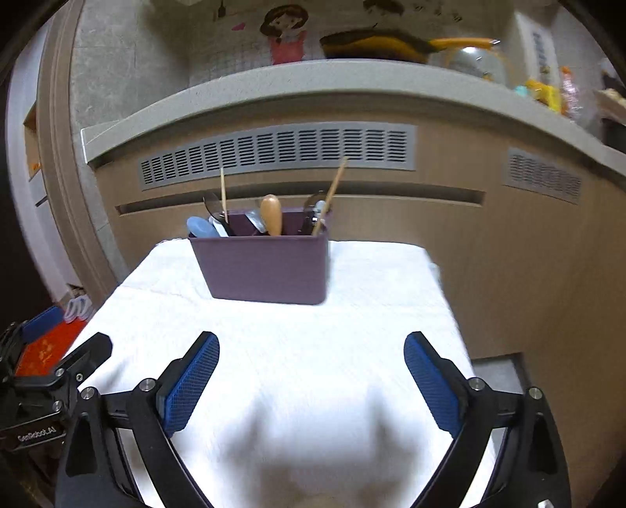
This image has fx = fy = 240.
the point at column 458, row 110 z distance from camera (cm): 28.2
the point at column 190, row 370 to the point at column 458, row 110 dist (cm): 46.3
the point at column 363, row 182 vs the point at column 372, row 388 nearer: point at column 372, row 388
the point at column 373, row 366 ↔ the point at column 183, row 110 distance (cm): 49.0
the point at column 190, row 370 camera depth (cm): 8.0
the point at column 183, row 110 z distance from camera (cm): 32.1
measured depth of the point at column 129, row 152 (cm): 39.4
